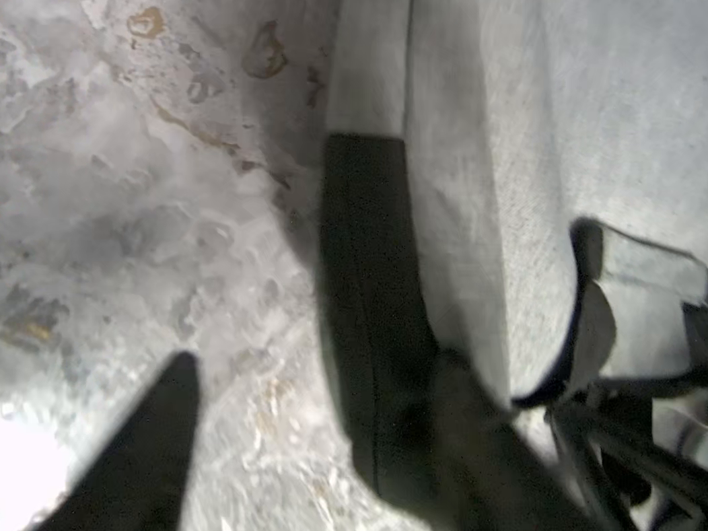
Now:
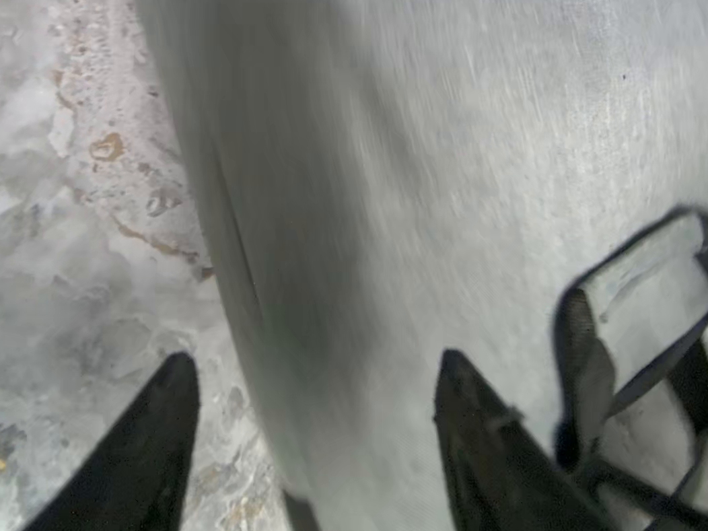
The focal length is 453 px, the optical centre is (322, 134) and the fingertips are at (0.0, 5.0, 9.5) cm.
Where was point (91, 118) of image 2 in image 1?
out of view
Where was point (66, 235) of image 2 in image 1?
[104, 114]
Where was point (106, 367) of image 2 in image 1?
[146, 251]
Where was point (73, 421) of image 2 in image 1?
[115, 300]
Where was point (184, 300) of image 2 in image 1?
[223, 192]
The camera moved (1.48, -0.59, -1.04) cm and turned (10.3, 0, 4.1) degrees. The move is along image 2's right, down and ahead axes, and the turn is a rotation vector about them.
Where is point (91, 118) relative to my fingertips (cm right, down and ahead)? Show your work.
Same point in image 1: out of view, so can't triangulate
Estimated depth ~ 12.8 cm
Right of the camera = (x - centre x) * depth / focal length = (91 - 322) * 12.8 / 453 = -6.5 cm
Down from the camera = (y - centre y) * depth / focal length = (118 - 134) * 12.8 / 453 = -0.5 cm
From the fingertips = (right, down, depth) - fingertips = (-6.5, -0.5, 12.8) - (0.0, 5.0, 9.5) = (-6.5, -5.5, 3.3) cm
Between the fingers? no
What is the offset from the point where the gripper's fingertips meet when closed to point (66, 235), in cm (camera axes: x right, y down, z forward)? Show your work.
Same point in image 1: (104, 114)
Lens distortion: small
Without the rotation = (104, 114) rotated by (-10.3, 0, -4.1) degrees = (104, 212)
Shift in x = 104 - 66 = 38 px
Pixels from centre = 104 - 322 = -218 px
Depth = (focal length * move right - pixels from centre * move ahead) / shift = (453 * 1.48 - (-218) * (-1.04)) / 38 = (670.44 - 226.72) / 38 = 443.72 / 38 = 11.7 cm
Right of the camera ~ -6.6 cm
Down from the camera ~ 2.4 cm
From the fingertips = (right, down, depth) - fingertips = (-6.6, 2.4, 11.7) - (0.0, 5.0, 9.5) = (-6.6, -2.6, 2.2) cm
Between the fingers? no
